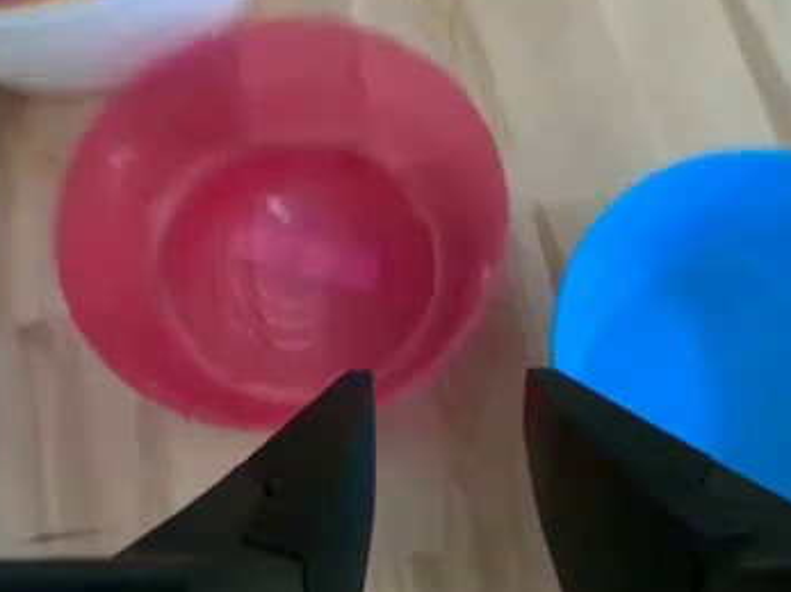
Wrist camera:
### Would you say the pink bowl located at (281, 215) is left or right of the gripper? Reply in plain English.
Left, judging by the image.

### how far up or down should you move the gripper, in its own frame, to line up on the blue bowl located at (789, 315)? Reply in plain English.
The gripper should go 3.6 centimeters down.

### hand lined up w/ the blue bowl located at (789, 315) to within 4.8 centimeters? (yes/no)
no

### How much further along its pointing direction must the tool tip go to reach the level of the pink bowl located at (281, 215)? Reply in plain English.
Around 13.3 centimeters forward.

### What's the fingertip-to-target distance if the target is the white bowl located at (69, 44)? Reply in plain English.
approx 16.8 centimeters

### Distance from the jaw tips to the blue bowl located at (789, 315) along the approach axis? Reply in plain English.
About 11.1 centimeters, forward only.

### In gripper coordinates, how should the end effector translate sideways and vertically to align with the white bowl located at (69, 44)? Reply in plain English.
Shift 10.3 centimeters left and 4.2 centimeters up.

